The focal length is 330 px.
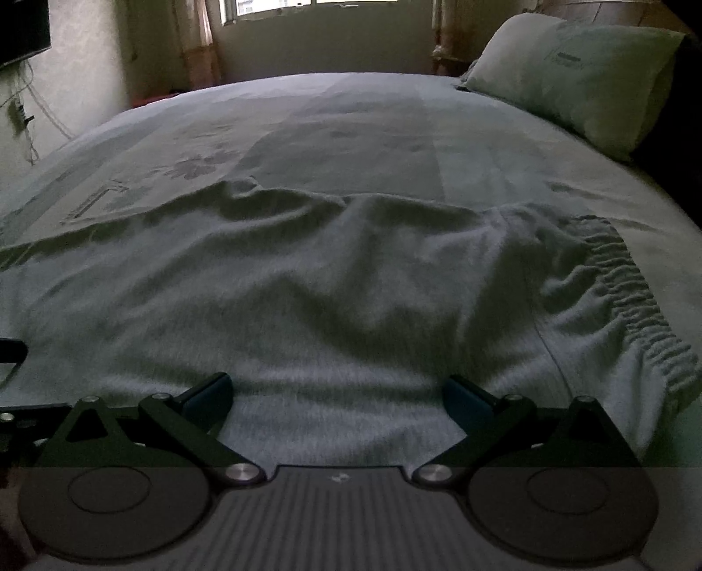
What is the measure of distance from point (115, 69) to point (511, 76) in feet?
8.595

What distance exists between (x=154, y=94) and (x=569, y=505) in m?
3.164

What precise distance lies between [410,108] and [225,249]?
0.489 metres

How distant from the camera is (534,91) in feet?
1.772

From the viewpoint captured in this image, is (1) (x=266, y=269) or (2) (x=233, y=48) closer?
(1) (x=266, y=269)

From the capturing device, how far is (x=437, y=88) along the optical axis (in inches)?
30.01

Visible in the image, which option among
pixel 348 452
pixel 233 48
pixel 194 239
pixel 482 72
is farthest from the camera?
pixel 233 48

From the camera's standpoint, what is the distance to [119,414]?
0.251 ft

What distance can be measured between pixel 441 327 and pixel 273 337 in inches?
3.35

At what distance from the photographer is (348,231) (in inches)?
8.49

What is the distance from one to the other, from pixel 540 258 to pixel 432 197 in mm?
129

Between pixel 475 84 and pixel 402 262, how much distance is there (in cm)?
92.2

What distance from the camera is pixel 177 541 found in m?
0.036

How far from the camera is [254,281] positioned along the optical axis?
192 millimetres

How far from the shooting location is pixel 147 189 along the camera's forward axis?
1.123 ft

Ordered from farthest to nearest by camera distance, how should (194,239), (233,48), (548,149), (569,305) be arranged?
(233,48) → (548,149) → (194,239) → (569,305)

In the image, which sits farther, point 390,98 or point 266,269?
point 390,98

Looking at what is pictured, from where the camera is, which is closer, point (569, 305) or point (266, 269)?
point (569, 305)

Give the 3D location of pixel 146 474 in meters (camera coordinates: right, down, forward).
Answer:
(-0.039, 0.034, 0.050)

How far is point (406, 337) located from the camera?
15.8cm

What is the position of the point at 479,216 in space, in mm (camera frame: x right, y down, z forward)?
(100, -63, 217)

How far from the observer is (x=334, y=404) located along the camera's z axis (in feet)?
0.443

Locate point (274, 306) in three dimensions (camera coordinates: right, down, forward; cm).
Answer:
(-3.8, 0.2, 17.8)
